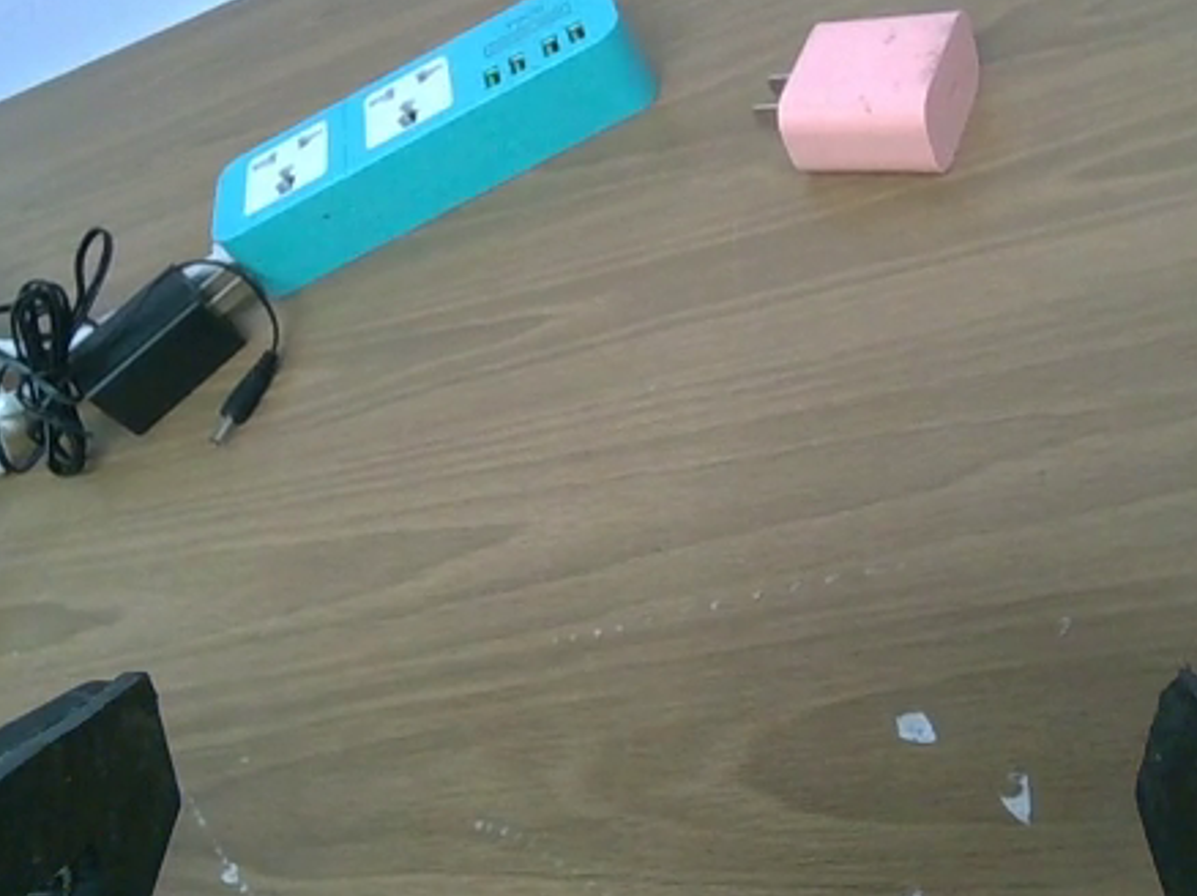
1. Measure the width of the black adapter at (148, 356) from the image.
5.0 cm.
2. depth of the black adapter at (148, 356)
35.5 cm.
